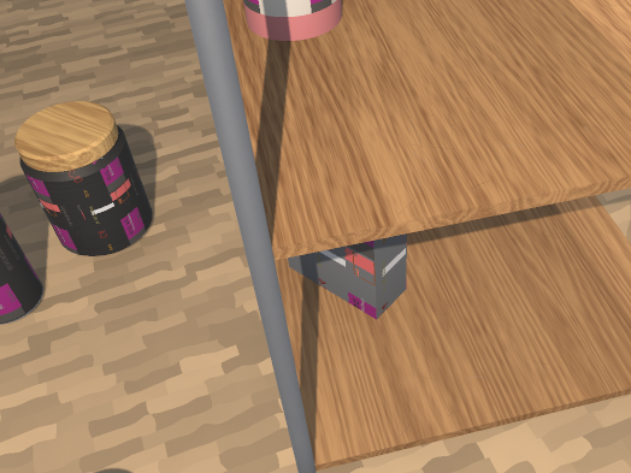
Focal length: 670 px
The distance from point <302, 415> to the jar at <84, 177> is 266 mm.
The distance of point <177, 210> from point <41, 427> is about 223 mm.
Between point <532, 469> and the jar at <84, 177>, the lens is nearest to point <532, 469>.
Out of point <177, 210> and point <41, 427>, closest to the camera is point <41, 427>.
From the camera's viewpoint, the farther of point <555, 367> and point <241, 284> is point <241, 284>.
